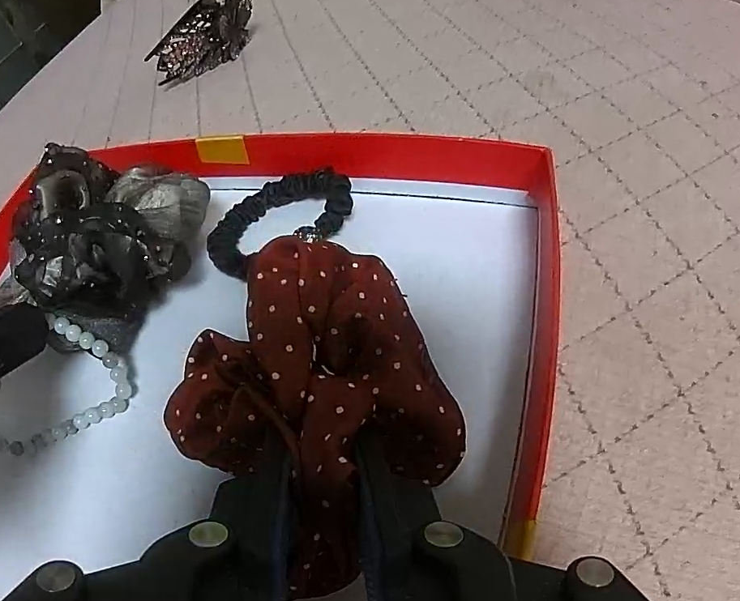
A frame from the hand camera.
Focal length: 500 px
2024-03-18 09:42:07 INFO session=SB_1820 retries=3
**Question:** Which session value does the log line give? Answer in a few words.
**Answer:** SB_1820

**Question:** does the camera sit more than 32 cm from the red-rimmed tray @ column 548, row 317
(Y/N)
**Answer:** N

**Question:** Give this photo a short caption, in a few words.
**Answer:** Gripper holding a polka-dot scrunchie

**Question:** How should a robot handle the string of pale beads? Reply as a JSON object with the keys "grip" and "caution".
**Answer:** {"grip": "pinch gently across a few beads", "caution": "do not pull hard, as the string could snap"}

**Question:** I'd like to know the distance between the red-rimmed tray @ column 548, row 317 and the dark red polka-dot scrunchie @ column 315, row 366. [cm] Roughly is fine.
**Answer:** 7 cm or so.

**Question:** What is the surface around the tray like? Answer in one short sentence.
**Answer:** It is a pale, pinkish-beige cloth stitched with dark lines in a diamond pattern.

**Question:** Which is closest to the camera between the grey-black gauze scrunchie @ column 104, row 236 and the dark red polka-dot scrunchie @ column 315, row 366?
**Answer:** the dark red polka-dot scrunchie

